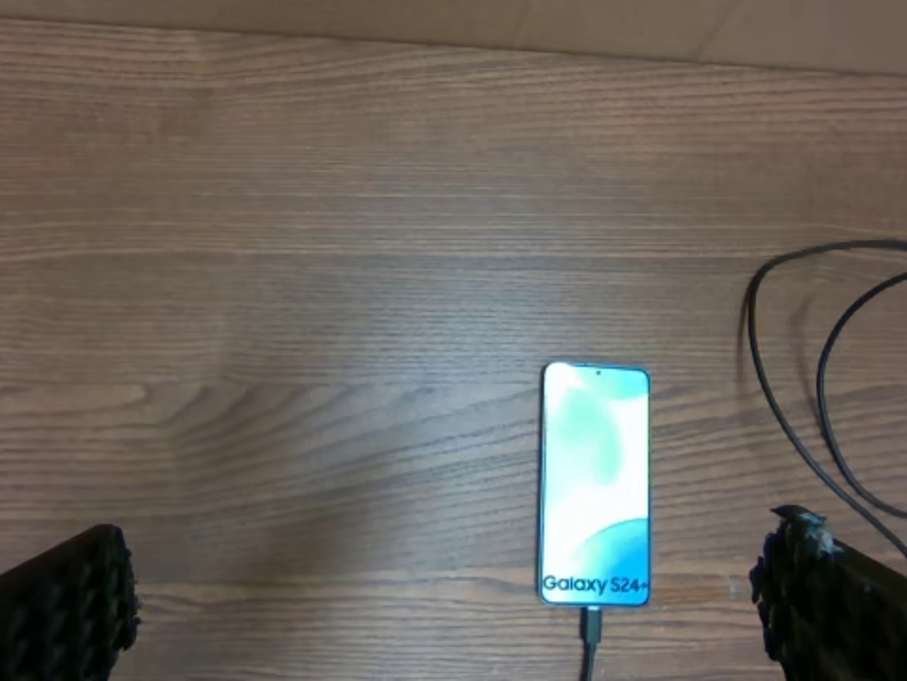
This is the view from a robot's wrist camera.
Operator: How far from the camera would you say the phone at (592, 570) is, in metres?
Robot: 0.401 metres
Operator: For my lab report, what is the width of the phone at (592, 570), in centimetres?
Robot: 7.4 centimetres
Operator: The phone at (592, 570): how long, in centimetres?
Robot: 15.6 centimetres
